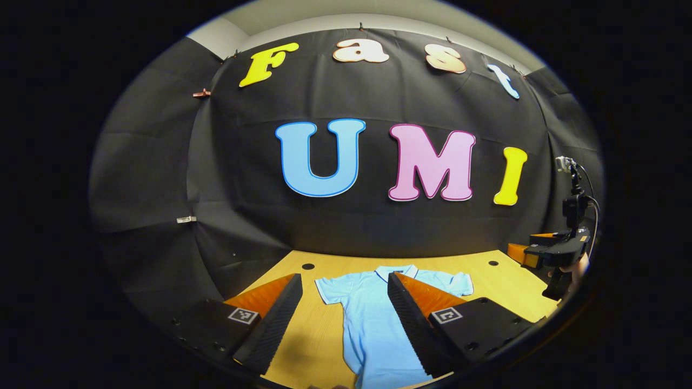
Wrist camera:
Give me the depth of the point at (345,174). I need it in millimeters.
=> 602 millimetres
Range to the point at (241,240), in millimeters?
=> 677 millimetres
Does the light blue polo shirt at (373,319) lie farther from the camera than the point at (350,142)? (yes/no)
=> no
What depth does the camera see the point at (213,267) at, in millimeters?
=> 562 millimetres
